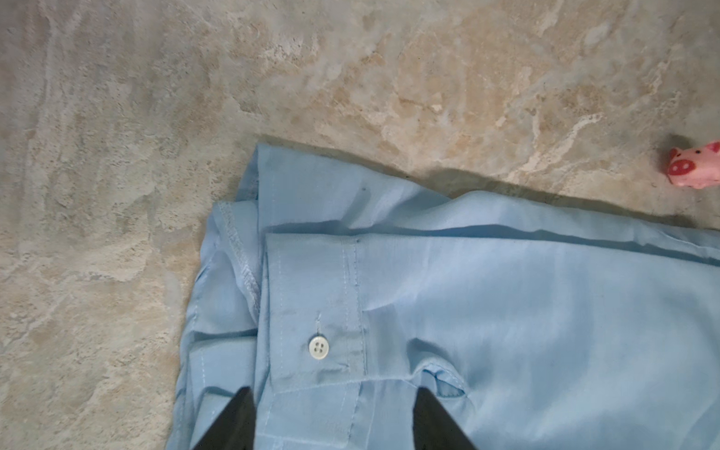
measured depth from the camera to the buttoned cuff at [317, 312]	16.9 centimetres
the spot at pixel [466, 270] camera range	20.3 centimetres
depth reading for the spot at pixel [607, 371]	21.7 centimetres
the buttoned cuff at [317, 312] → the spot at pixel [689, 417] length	25.8 centimetres
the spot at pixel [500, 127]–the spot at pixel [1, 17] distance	34.8 centimetres
